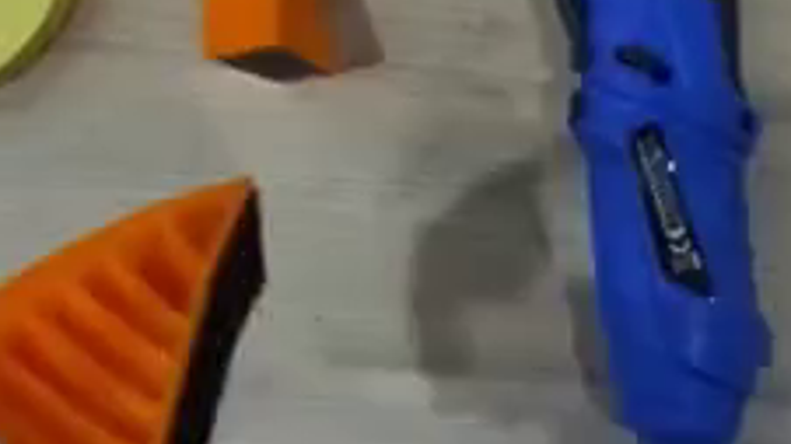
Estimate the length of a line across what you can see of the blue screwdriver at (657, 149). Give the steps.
Physical size ≈ 5.1 cm
Edges: (586, 160), (756, 136)
Apparent size = √((756 - 586)² + (160 - 136)²) = 172 px
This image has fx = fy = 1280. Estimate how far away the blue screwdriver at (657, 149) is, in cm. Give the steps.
Distance = focal length × physical size / apparent size = 1280 × 5.1 / 172 = 38.0 cm
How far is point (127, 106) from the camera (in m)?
0.416
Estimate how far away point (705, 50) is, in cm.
37.3
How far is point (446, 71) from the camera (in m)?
0.413
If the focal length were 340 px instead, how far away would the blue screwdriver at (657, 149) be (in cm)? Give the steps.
Distance = focal length × physical size / apparent size = 340 × 5.1 / 172 = 10.1 cm
